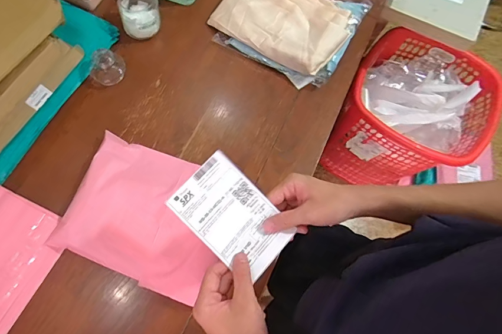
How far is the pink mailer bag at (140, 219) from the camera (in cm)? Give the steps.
Edge pixels: (74, 196), (217, 259)
Actual span: about 29.8 cm
Apparent span = sqrt((217 - 74)^2 + (259 - 196)^2) = 156 px
Focal length: about 340 px
Depth = focal length * actual span / apparent span = 340 * 29.8 / 156 = 64.9 cm
